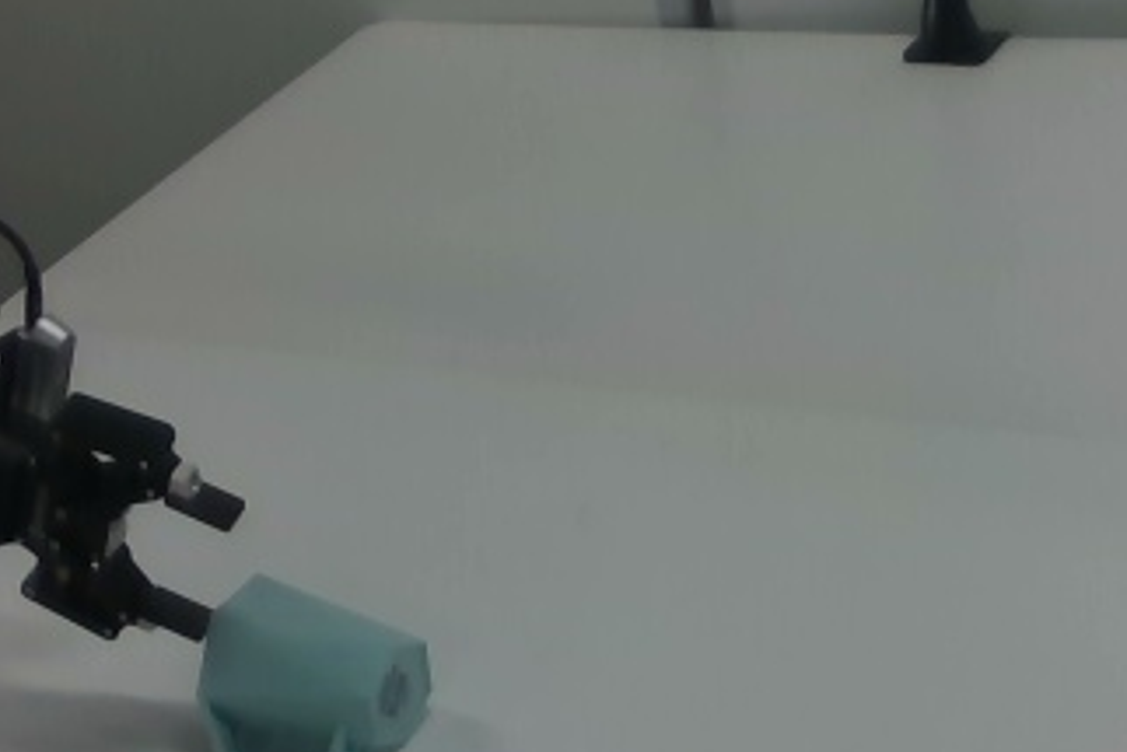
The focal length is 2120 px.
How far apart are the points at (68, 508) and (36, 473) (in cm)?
2.5
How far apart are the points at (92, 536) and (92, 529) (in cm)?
0.5
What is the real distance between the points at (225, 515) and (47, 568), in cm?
13.4
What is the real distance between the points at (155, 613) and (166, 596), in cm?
1.4
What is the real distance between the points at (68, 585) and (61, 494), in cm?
8.2
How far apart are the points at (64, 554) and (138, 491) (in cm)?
7.1
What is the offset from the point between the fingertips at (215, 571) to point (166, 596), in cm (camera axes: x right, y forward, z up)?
-3.4, 3.3, -1.4
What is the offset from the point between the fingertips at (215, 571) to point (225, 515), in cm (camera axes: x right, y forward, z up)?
1.3, -3.7, 3.0
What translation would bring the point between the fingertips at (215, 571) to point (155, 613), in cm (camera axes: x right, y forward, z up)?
-3.7, 2.3, -2.4
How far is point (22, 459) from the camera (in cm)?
111.1
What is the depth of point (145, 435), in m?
1.095
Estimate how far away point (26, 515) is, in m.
1.138
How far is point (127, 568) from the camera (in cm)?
117.2
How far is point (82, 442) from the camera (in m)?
1.086
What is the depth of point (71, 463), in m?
1.108
